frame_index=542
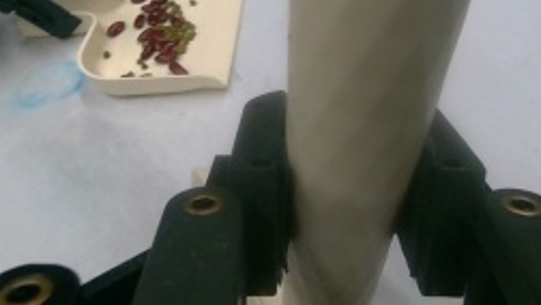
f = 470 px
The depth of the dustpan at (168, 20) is three hundred sixty-three millimetres.
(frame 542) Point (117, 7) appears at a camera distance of three hundred seventy-nine millimetres.
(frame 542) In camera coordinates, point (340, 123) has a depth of sixty-nine millimetres.
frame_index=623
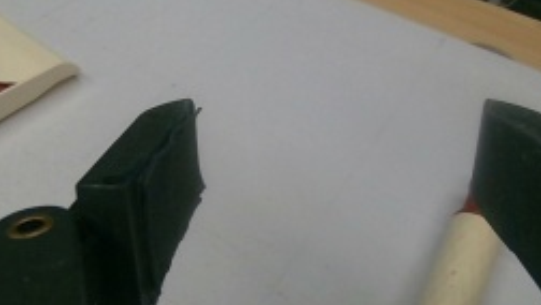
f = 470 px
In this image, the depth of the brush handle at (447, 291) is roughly one hundred eighty-five millimetres.
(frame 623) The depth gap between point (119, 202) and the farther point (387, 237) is one hundred fifty-one millimetres.
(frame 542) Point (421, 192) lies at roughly eighty millimetres from the camera.
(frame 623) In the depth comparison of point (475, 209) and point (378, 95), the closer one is point (475, 209).
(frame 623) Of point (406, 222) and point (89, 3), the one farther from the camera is point (89, 3).
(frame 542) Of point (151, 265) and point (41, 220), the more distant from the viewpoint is point (41, 220).
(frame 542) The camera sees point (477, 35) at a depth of three hundred five millimetres.
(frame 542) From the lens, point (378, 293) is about two hundred two millimetres away.
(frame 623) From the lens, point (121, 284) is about seventy-five millimetres away.
